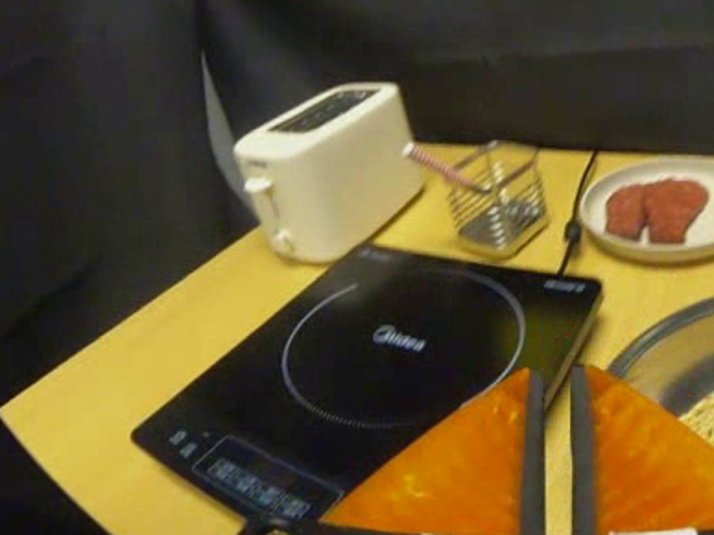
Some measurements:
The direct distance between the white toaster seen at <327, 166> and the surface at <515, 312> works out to 275 mm.
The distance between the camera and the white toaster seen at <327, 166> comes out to 622 mm.
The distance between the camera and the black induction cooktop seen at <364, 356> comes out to 464 mm.
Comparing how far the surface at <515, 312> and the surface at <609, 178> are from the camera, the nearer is the surface at <515, 312>.
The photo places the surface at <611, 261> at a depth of 568 mm.
